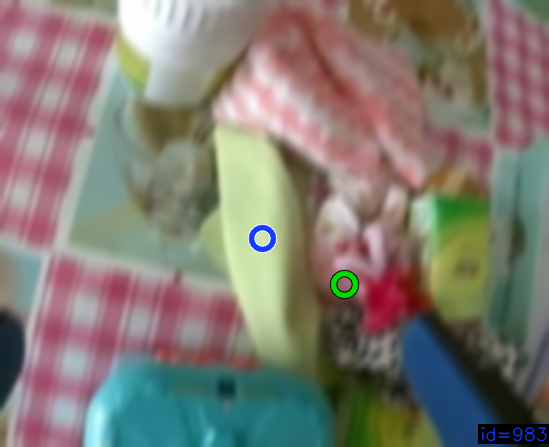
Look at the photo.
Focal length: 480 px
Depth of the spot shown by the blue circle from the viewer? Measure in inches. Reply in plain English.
8.6 inches or so.
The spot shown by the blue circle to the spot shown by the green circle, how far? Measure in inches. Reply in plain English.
That's roughly 1.9 inches.
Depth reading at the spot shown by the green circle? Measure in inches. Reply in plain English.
Maybe 9.1 inches.
